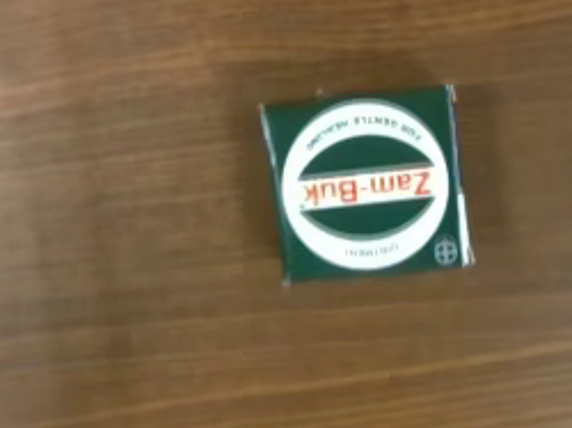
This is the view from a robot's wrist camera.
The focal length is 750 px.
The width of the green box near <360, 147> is 6.2 cm.
